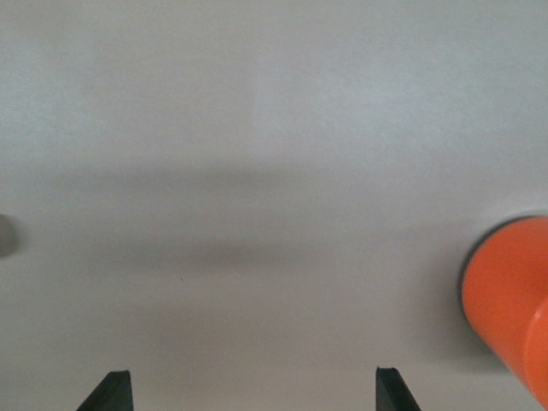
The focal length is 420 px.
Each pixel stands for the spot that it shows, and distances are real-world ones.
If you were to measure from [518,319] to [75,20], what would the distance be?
58.9cm

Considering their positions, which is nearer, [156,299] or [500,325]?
[500,325]

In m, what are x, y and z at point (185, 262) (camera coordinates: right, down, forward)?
(-0.117, 0.076, 0.549)

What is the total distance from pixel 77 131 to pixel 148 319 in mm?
265

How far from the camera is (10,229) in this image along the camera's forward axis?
56.4 centimetres

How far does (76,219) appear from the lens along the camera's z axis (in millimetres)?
553

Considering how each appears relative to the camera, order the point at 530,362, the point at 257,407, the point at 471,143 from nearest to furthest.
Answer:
the point at 530,362
the point at 471,143
the point at 257,407

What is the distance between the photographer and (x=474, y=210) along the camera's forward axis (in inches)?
19.89

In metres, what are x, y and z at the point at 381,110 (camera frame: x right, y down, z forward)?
(0.128, -0.113, 0.497)

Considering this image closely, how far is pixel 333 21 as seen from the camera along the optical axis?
19.13 inches

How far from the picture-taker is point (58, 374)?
1.951 feet

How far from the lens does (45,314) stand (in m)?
0.580

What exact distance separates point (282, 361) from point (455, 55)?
17.47 inches

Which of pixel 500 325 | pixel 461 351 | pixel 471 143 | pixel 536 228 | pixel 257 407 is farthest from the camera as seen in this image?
pixel 257 407

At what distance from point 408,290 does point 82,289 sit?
439 mm

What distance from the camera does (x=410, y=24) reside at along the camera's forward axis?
47.9cm

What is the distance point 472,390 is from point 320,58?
18.84 inches

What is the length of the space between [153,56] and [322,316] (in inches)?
15.39

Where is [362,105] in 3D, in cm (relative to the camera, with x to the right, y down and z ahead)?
(10.6, -11.9, 49.8)

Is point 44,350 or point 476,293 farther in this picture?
point 44,350

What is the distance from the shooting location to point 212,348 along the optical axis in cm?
56.6

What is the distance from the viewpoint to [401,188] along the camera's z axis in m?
0.509

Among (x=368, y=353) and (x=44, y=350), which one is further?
(x=44, y=350)
